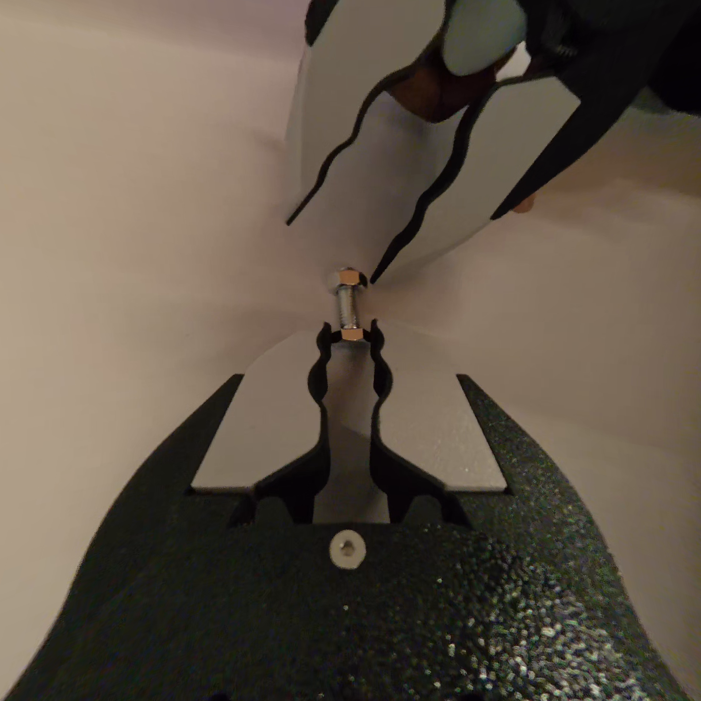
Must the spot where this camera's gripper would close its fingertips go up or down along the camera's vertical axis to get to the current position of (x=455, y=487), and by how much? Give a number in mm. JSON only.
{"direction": "down", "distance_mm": 39}

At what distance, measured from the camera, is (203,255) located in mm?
147

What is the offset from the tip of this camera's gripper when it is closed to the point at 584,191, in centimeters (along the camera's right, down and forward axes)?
(13.8, -8.4, 2.9)

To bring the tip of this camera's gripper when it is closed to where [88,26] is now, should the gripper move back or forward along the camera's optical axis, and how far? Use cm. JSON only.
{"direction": "forward", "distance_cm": 2.0}

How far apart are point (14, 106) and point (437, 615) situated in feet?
0.89

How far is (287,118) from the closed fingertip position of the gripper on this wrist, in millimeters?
127

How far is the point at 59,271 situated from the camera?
139 millimetres

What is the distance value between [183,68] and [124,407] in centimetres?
18.7

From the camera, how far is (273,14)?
177 mm

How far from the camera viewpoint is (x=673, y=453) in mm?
148

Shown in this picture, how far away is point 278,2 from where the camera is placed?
0.586 feet

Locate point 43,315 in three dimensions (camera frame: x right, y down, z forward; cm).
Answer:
(-14.1, -1.6, 13.5)

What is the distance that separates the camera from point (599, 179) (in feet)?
0.57

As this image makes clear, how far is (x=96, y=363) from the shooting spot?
0.437ft

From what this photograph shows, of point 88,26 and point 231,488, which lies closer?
point 231,488

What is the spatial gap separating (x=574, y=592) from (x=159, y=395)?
0.15 meters

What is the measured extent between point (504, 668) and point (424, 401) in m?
0.05

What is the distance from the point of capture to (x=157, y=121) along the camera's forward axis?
15.8cm

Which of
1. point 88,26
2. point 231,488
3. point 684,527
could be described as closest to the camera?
point 231,488

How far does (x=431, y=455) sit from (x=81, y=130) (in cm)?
22.7

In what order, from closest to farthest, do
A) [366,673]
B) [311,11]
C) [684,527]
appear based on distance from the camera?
1. [366,673]
2. [311,11]
3. [684,527]

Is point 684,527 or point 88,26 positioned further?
point 88,26

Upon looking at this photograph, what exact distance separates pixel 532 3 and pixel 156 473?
0.543 ft

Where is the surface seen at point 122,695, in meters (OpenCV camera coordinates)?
(-0.028, 0.042, 0.036)

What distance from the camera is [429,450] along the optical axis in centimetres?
7.1

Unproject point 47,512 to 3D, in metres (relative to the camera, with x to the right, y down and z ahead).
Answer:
(-0.124, 0.066, 0.121)

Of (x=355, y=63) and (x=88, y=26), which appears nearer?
(x=355, y=63)
